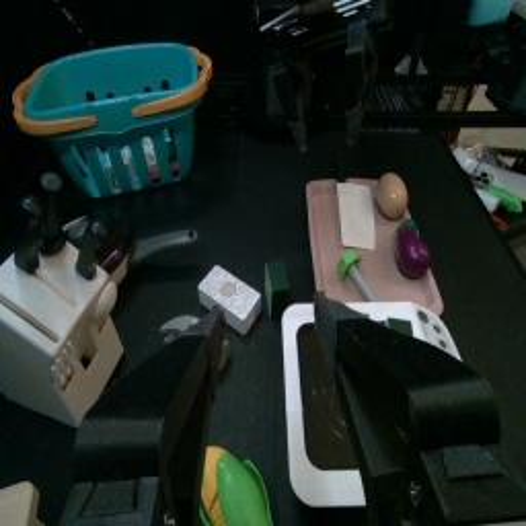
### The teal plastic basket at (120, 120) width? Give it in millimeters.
approximately 205 millimeters

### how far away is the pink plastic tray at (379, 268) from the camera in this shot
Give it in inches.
approximately 16.0 inches

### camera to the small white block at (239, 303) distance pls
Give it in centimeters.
approximately 35.6 centimeters

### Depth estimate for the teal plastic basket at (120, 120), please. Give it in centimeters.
approximately 42.9 centimeters

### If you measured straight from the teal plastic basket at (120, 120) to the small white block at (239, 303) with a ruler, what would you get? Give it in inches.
approximately 10.0 inches

